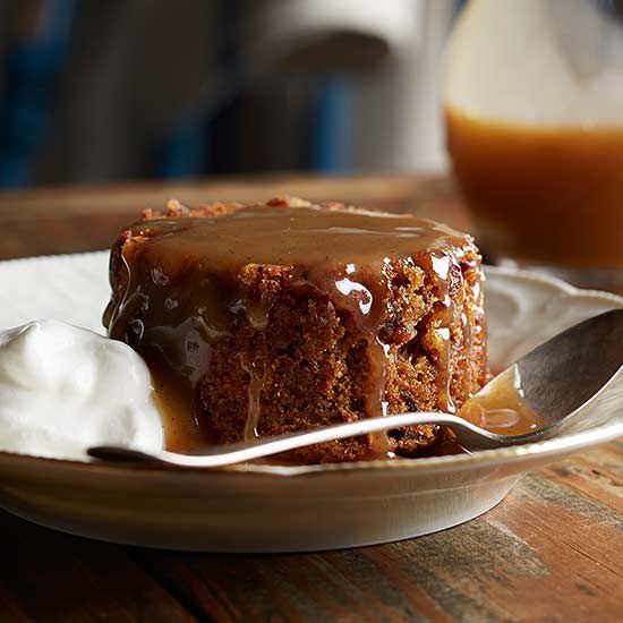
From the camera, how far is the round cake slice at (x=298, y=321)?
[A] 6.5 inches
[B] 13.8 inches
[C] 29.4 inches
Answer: [B]
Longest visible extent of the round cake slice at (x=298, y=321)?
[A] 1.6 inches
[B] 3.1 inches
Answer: [B]
